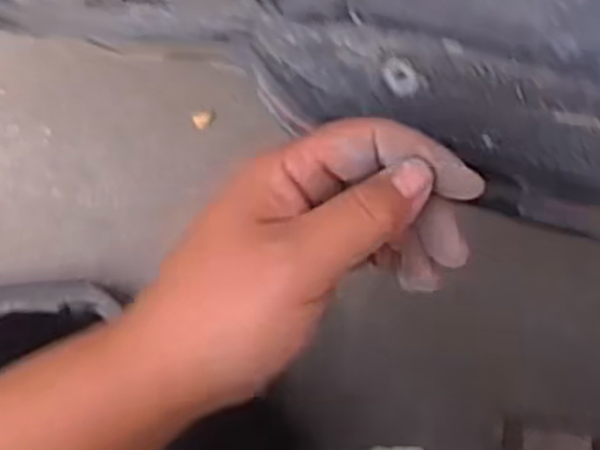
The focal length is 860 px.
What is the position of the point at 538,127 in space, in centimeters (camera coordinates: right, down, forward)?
(10.3, -4.2, 35.4)

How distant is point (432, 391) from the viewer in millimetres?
760

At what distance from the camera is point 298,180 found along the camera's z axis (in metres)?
0.308

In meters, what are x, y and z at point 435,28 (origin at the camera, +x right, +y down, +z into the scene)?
(0.056, -0.081, 0.343)

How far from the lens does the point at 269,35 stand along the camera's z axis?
38.2 centimetres

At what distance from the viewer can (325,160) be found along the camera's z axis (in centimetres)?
30.8

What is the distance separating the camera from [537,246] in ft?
2.277

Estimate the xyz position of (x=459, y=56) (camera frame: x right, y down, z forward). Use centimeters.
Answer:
(6.7, -7.0, 34.8)

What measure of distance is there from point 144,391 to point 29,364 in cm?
4.9

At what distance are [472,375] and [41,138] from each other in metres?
0.431

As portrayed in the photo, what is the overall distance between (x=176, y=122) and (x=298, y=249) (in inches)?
19.21

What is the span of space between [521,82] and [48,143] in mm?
553

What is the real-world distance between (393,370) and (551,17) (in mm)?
490

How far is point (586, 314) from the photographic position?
2.245 ft

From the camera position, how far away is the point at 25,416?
31.0 cm

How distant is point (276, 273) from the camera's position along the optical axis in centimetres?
29.0

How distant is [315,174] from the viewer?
30.9 cm

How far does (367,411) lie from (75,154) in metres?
0.343
